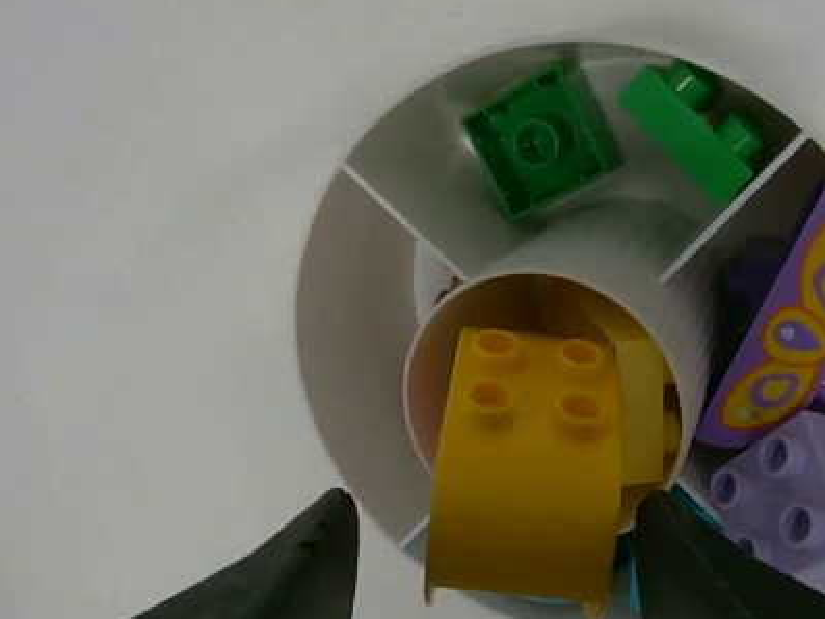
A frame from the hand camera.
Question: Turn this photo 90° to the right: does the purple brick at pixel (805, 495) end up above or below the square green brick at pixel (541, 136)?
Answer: Below.

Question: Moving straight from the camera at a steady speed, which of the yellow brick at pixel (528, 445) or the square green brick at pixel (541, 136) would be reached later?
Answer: The square green brick.

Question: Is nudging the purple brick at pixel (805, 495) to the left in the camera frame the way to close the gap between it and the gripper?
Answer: Yes.

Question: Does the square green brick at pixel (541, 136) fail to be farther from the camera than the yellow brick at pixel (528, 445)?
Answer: No.

